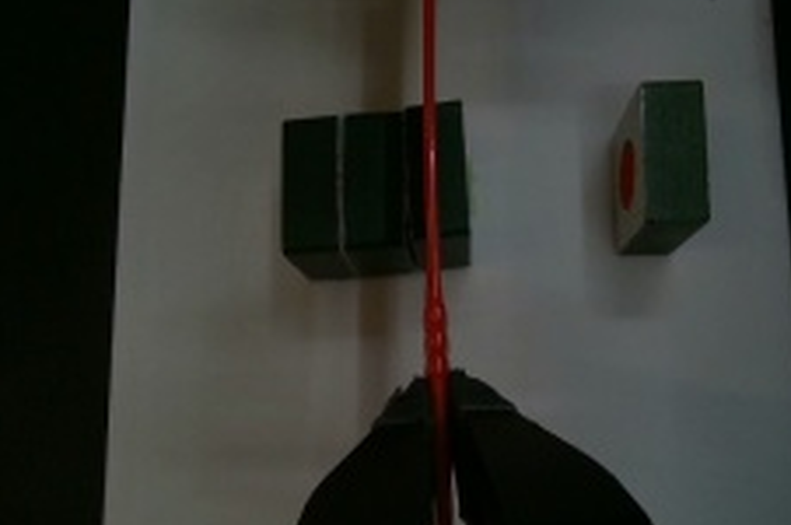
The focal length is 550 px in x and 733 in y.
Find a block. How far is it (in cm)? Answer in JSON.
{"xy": [659, 169], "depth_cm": 15.7}
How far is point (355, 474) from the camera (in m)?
0.091
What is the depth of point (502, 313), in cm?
18.7
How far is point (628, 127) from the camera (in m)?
0.171
